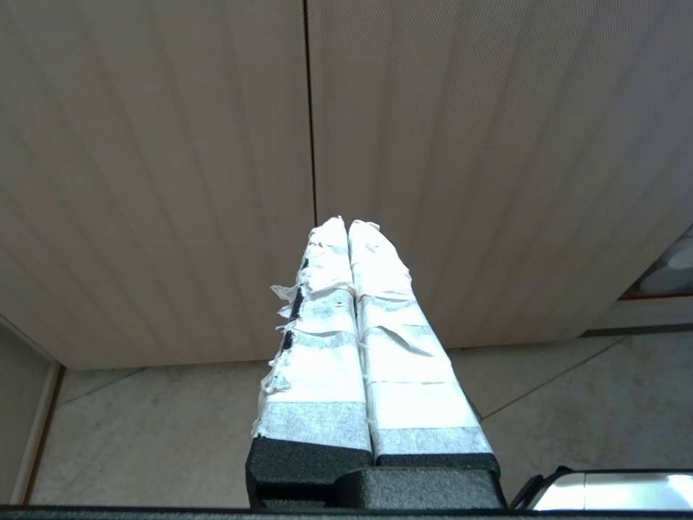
Please compare the spot at (471, 268) and the spot at (14, 44) and say which is nearer to the camera.
the spot at (14, 44)
I want to know how far the spot at (554, 51) is from the camera. Round it.
35 cm
What distance is the spot at (588, 325) from the camera at? Round it.
77 cm
Identify the one closer to the camera: the spot at (429, 185) or the spot at (53, 412).
the spot at (429, 185)
